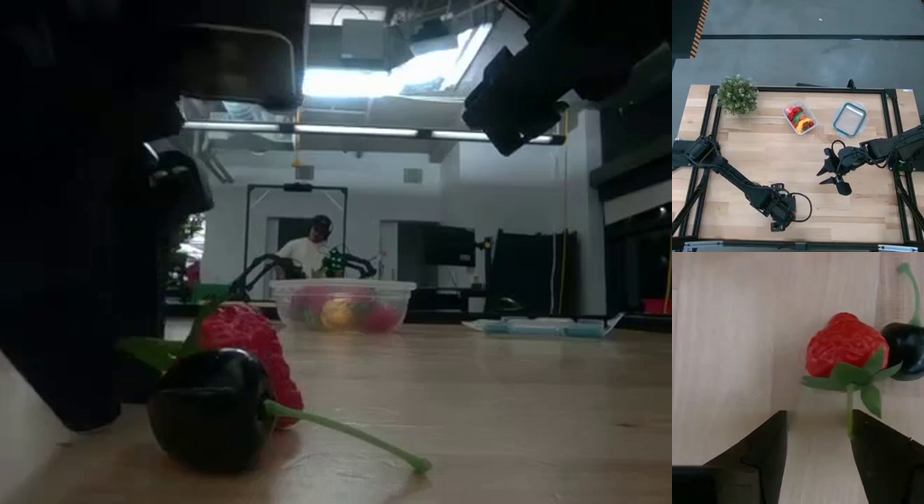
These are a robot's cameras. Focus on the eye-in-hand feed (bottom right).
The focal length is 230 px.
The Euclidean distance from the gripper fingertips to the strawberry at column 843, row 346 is 4 cm.
